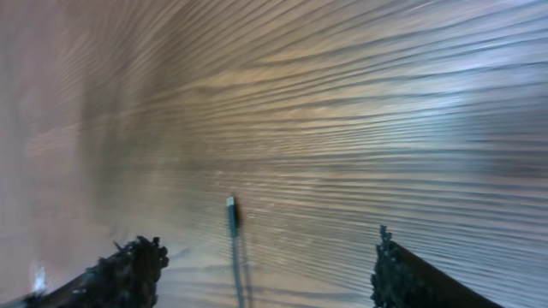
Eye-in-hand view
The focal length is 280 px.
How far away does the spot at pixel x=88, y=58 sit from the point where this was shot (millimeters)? Around 392 mm.
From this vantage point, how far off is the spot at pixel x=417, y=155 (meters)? Around 0.150 m.
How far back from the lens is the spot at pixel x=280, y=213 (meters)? Around 0.211 m.
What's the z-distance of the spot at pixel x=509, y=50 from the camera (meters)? Around 0.123 m.
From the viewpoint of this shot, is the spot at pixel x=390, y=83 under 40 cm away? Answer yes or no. Yes.
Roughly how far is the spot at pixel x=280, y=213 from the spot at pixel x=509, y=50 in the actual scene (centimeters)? Around 16.2 cm.
